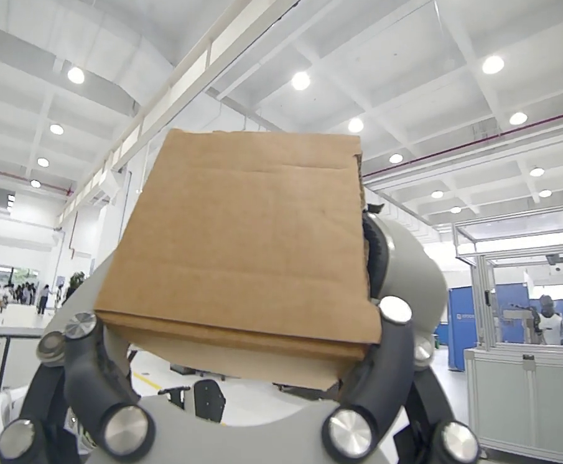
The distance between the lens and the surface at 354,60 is 5.21 metres.
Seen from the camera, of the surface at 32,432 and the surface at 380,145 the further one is the surface at 380,145.
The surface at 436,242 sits 8.34 metres from the camera.
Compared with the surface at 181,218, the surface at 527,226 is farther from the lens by 2.77 metres.
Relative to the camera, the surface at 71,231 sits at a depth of 7.24 metres.
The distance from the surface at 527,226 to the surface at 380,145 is 5.06 metres.
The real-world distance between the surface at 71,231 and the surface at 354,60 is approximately 7.65 metres.
